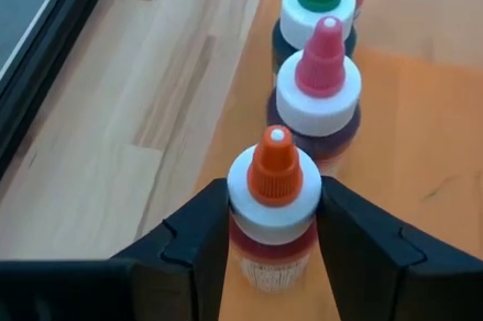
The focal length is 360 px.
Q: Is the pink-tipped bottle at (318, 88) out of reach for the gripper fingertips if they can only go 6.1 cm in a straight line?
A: no
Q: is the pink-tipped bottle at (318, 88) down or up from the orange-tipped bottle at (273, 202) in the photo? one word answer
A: up
